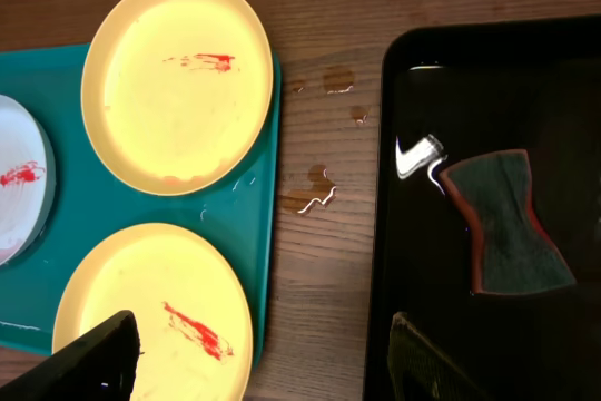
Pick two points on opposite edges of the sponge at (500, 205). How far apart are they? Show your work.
True span ≈ 9.0 cm
Edge pixels: (484, 153), (527, 294)
Apparent span = √((527 - 484)² + (294 - 153)²) = 147 px
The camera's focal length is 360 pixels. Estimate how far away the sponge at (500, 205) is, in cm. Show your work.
Depth = focal length · true span / apparent span = 360 · 9.0 / 147 = 22.0 cm
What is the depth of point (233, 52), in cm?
30.3
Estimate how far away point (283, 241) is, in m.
0.295
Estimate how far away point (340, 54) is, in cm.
29.6
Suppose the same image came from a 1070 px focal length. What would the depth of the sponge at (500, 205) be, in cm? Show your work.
Depth = focal length · true span / apparent span = 1070 · 9.0 / 147 = 65.5 cm
